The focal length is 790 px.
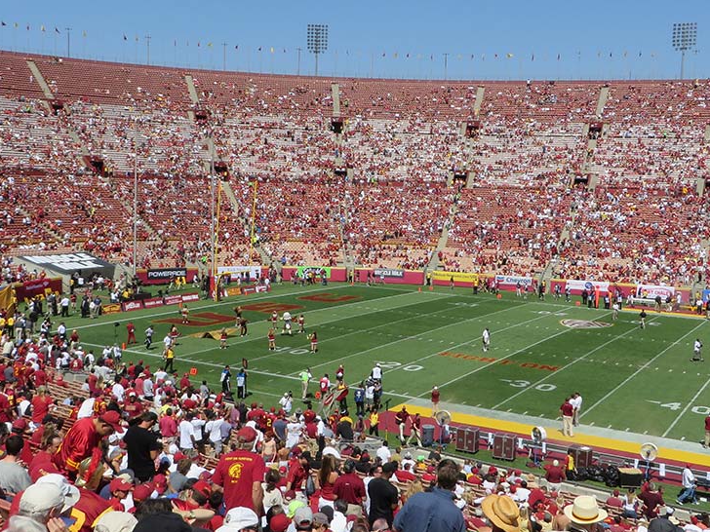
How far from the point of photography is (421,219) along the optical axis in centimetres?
6488

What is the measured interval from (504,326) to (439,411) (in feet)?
59.0

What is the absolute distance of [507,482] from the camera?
49.6ft

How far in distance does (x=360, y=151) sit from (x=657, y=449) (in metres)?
55.3

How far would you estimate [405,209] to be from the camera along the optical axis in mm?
66238

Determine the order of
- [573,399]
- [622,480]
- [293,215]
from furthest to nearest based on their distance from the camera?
[293,215]
[573,399]
[622,480]

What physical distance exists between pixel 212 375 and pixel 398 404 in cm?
709

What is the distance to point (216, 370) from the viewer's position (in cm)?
2895

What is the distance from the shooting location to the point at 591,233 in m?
59.2

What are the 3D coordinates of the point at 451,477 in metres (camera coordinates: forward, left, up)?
(7.10, -0.86, -1.90)

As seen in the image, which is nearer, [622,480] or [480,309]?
[622,480]

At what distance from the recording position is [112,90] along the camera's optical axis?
72.3m

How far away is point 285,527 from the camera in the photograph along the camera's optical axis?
7.62m

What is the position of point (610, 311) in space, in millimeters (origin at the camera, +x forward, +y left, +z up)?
(45728, -14647, -2605)

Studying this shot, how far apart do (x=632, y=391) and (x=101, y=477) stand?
22828 mm

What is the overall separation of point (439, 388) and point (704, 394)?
9.37 metres

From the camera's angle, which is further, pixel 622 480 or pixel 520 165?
pixel 520 165

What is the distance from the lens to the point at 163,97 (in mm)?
74679

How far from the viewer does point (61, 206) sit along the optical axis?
176ft

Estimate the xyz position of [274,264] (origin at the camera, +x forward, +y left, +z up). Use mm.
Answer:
(55972, 5684, 103)

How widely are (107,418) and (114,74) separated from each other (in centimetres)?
6967

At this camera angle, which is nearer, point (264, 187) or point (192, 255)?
point (192, 255)

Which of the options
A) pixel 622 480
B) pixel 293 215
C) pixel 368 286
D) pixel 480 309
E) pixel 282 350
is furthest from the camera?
pixel 293 215
